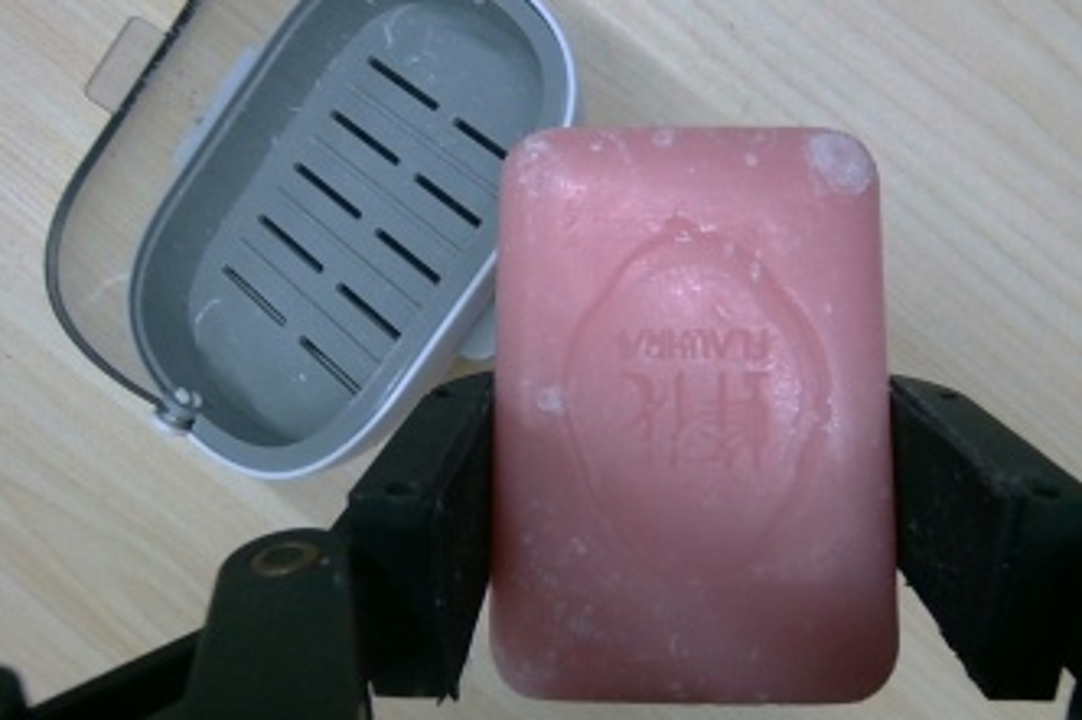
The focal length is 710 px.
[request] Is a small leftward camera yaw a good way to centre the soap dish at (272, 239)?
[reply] Yes.
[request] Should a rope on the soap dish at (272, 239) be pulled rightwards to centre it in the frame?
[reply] Yes.
